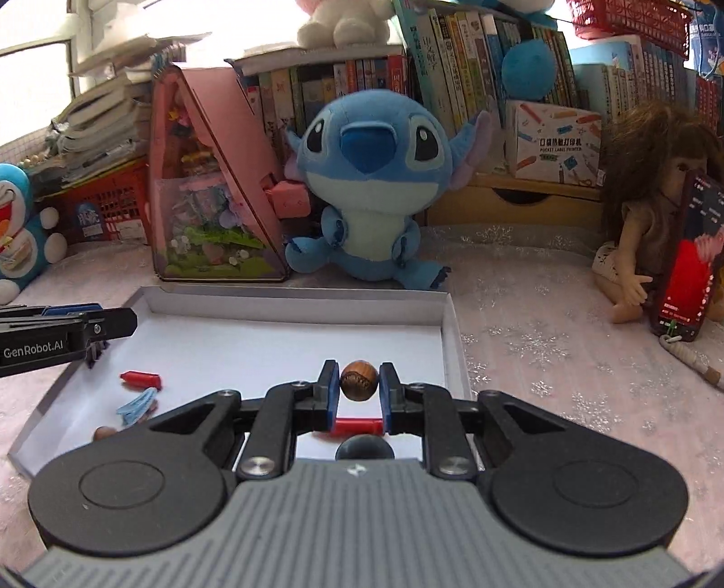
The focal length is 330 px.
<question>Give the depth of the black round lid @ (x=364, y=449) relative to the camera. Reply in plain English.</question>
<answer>Along the camera's viewing axis, the black round lid @ (x=364, y=449) is 169 mm out.</answer>
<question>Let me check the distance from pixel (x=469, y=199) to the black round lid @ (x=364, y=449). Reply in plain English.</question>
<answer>Going straight from pixel (x=469, y=199) to the black round lid @ (x=364, y=449) covers 303 mm.</answer>
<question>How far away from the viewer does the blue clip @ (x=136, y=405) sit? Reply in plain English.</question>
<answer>The z-distance from the camera to the blue clip @ (x=136, y=405) is 190 mm.</answer>
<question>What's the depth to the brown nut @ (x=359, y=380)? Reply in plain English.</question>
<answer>The z-distance from the camera to the brown nut @ (x=359, y=380) is 128 mm.</answer>
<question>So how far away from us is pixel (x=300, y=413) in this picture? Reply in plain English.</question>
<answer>The range from the camera to pixel (x=300, y=413) is 91 mm.</answer>
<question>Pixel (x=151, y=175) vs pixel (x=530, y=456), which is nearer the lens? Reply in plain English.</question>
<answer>From the camera's viewpoint, the closer of pixel (x=151, y=175) and pixel (x=530, y=456) is pixel (x=530, y=456).</answer>
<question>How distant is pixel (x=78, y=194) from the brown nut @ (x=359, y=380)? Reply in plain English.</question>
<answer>The real-world distance between the brown nut @ (x=359, y=380) and pixel (x=78, y=194) is approximately 600 mm.</answer>
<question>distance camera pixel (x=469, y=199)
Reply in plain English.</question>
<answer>In this image, the depth of pixel (x=469, y=199) is roughly 368 mm.</answer>
